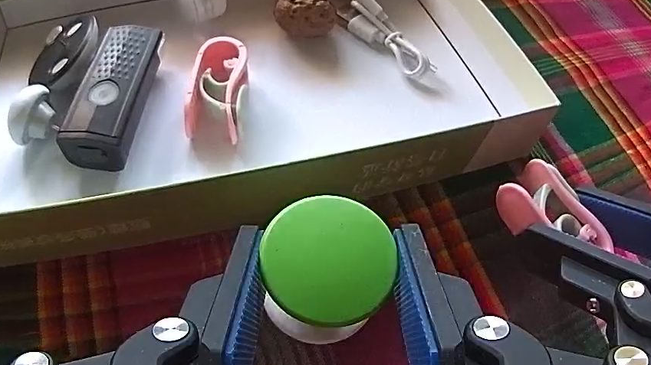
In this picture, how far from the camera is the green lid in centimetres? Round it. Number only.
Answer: 11
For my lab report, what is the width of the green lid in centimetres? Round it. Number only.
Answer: 3
